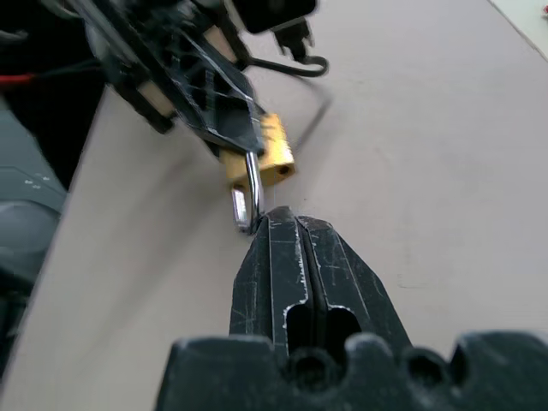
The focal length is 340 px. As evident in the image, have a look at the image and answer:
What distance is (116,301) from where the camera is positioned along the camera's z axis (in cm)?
19.0

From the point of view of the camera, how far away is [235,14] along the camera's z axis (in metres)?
0.17

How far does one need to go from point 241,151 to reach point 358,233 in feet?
0.38

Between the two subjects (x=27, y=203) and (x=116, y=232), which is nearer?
(x=116, y=232)

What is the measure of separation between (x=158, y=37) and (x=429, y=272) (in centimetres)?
17.6

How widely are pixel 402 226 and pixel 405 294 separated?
1.56 inches

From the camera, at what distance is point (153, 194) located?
0.743ft

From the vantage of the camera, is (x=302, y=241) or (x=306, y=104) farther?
(x=306, y=104)

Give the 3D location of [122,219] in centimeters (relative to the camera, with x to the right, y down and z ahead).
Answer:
(-9.5, 0.9, 21.8)

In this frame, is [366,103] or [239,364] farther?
[366,103]

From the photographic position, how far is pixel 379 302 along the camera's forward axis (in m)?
0.07

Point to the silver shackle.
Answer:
[246,203]

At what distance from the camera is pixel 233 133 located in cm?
11.0

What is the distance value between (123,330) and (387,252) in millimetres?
152

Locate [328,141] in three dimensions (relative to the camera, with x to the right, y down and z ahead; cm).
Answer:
(4.1, -4.4, 23.6)

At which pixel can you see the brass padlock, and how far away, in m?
[261, 159], 0.107 m

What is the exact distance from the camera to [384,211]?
205 millimetres

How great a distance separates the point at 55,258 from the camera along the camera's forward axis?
199 mm

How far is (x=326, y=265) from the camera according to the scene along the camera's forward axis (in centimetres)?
6.9
